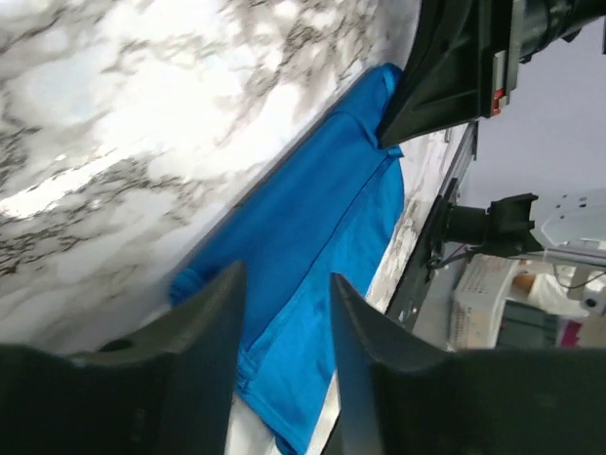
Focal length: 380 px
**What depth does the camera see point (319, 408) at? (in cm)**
It's 24.0cm away.

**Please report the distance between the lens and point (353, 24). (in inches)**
Approximately 9.8in.

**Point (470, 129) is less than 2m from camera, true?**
yes

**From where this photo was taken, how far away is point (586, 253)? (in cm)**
It's 79.5cm away.

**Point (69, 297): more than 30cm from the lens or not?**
no

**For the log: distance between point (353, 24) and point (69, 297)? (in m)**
roughly 0.230m

